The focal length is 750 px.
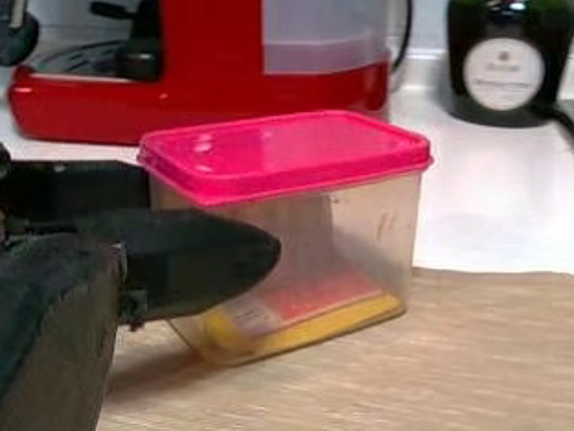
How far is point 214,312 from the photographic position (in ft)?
0.767

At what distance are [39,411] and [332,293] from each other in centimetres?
18.4

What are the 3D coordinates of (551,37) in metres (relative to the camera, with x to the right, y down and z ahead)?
(0.192, -0.130, 0.528)

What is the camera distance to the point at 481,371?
0.241m

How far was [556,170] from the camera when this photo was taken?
1.517ft

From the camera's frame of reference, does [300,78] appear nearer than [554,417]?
No

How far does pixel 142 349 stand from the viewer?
253 mm

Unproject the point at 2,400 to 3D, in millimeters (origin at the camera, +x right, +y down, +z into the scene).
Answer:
(-24, 16, 65)

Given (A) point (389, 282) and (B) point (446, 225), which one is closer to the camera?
(A) point (389, 282)

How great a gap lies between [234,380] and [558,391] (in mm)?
102

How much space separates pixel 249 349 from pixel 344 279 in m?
0.040

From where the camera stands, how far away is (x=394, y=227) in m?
0.257

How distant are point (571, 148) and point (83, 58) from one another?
14.44 inches

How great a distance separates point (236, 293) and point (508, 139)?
0.368 meters

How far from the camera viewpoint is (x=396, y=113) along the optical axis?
23.33 inches

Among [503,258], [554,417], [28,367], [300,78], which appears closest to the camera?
[28,367]

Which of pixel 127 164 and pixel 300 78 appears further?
pixel 300 78

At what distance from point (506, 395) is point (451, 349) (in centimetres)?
3.0

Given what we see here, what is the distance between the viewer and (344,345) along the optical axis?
0.256m

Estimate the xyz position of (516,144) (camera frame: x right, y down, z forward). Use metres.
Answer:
(0.162, -0.050, 0.518)

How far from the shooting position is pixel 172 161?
236mm

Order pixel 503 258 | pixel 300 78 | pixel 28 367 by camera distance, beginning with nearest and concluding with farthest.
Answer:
pixel 28 367 → pixel 503 258 → pixel 300 78

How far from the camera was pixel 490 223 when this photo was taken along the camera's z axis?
36.9 centimetres
